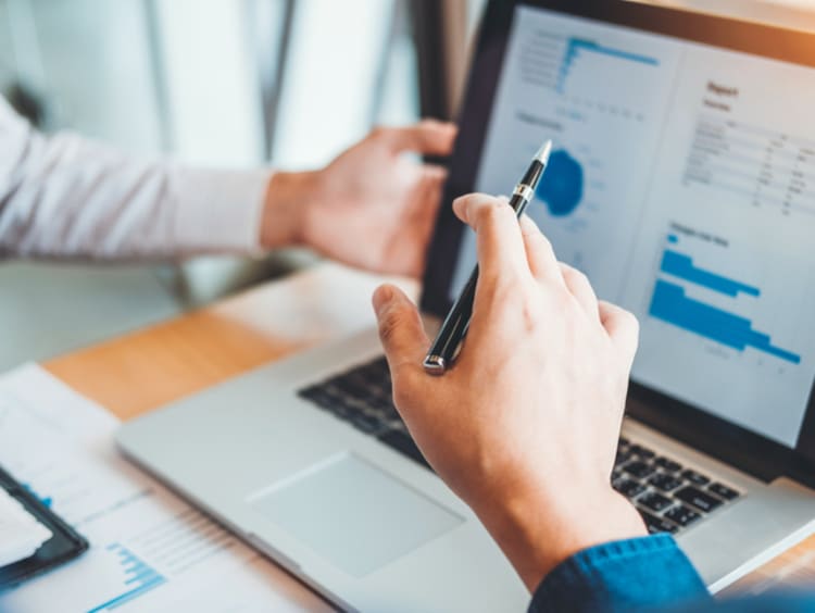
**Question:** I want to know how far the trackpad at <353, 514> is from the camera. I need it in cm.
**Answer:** Roughly 83.4 centimetres from the viewpoint.

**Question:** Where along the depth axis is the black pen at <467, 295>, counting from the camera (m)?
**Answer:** Its depth is about 0.761 metres.

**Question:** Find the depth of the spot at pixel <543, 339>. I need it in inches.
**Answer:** I'd say 27.6 inches.

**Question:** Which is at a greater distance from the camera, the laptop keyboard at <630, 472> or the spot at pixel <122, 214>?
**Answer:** Probably the spot at pixel <122, 214>.

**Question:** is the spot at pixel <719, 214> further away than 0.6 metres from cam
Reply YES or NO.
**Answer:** YES

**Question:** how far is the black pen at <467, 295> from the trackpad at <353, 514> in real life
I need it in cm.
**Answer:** roughly 15.5 centimetres

